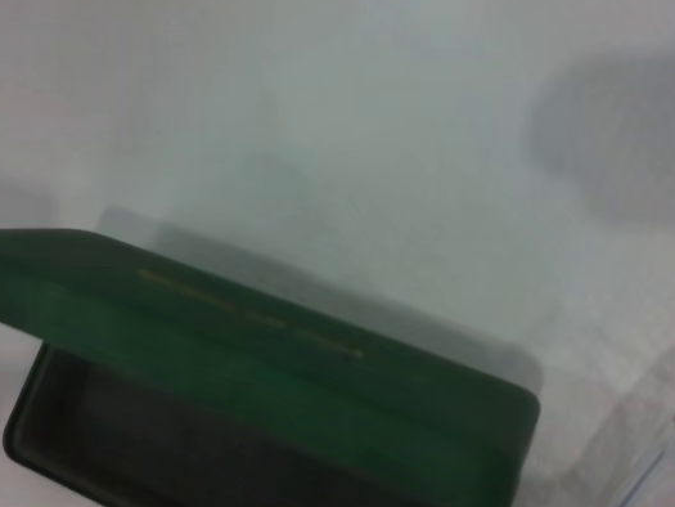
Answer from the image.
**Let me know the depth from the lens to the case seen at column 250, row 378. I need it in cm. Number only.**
18.8

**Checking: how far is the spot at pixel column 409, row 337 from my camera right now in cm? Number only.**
25.2

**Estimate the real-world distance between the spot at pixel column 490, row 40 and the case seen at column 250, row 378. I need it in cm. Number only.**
14.8

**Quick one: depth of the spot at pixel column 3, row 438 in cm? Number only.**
25.5

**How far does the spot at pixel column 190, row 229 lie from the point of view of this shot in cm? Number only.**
27.6

